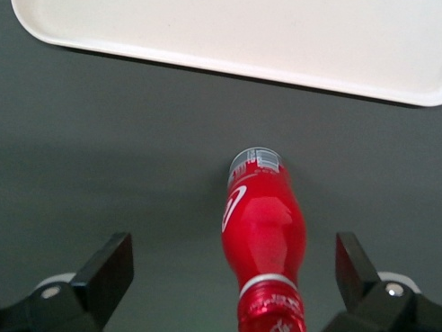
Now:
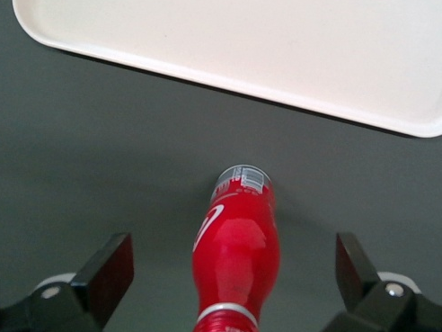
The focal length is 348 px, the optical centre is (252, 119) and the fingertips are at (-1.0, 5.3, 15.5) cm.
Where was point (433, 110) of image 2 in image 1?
[437, 79]
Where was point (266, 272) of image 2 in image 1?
[296, 243]
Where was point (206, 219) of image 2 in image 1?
[230, 200]
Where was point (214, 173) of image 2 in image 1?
[226, 159]
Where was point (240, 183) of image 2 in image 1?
[257, 165]
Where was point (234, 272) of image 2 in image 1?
[267, 246]
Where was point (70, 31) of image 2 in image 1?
[72, 27]
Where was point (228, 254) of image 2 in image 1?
[258, 230]
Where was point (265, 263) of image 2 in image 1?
[294, 235]
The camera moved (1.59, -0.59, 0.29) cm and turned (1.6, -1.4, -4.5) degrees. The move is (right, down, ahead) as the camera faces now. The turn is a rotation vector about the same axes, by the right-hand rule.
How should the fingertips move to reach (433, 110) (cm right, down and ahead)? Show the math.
In image 1: (437, 79)
Lens distortion: small
With the camera's turn undone = (437, 79) rotated by (-1.6, 1.4, 4.5) degrees = (450, 103)
Parallax in x = 450 − 433 = 17 px
Pixels from centre = 450 − 252 = 198 px
Depth = (focal length × move right − pixels from centre × move ahead) ÷ parallax = (348 × 1.59 − 198 × 0.29) ÷ 17 = (553.32 − 57.42) ÷ 17 = 495.9 ÷ 17 = 29.2 cm
Right of the camera ≈ 15.4 cm
Down from the camera ≈ -0.8 cm
From the fingertips = (right, down, depth) − fingertips = (15.4, -0.8, 29.2) − (-1.0, 5.3, 15.5) = (16.4, -6.1, 13.7) cm
Would closing now pinch that exact spot? no
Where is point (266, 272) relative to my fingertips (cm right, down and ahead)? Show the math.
In image 1: (296, 243)
Lens distortion: small
With the camera's turn undone = (296, 243) rotated by (-1.6, 1.4, 4.5) degrees = (295, 258)
Parallax in x = 295 − 266 = 29 px
Pixels from centre = 295 − 252 = 43 px
Depth = (focal length × move right − pixels from centre × move ahead) ÷ parallax = (348 × 1.59 − 43 × 0.29) ÷ 29 = (553.32 − 12.47) ÷ 29 = 540.85 ÷ 29 = 18.7 cm
Right of the camera = (x − centre x) × depth ÷ focal length = (266 − 252) × 18.7 ÷ 348 = 0.8 cm
Down from the camera = (y − centre y) × depth ÷ focal length = (272 − 119) × 18.7 ÷ 348 = 8.2 cm
From the fingertips = (right, down, depth) − fingertips = (0.8, 8.2, 18.7) − (-1.0, 5.3, 15.5) = (1.8, 2.9, 3.2) cm
Would closing now pinch that exact spot? no
